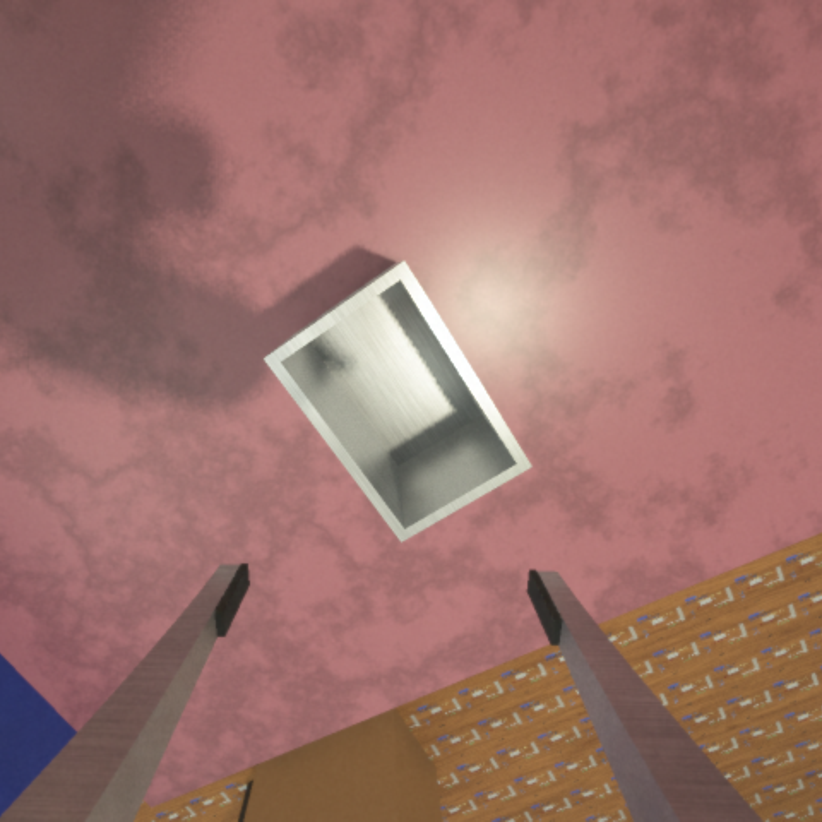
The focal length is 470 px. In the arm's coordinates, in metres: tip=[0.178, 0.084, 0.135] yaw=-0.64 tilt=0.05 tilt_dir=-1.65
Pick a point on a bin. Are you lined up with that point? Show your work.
Bin: at (398, 403)
Spot straight below the gripper: (381, 383)
Offset right in the image ≈ 0.012 m
Offset up in the image ≈ -0.014 m
Image right, in the arm's axes = (cos(yaw), sin(yaw)) = (cos(-0.64), sin(-0.64)) = (0.802, -0.597)
Image up, in the arm's axes = (-sin(yaw), cos(yaw)) = (0.597, 0.802)
Move = offset right × image right + offset up × image up = 0.012 × (0.802, -0.597) + (-0.014) × (0.597, 0.802) = (0.001, -0.018) m
Goal = tip + move = (0.178, 0.084) + (0.001, -0.018) = (0.179, 0.066) m
Length of the move = √(0.001² + (-0.018)²) = 0.018 m
Lined up (within 0.02 m)? 0.018 < 0.02, so yes
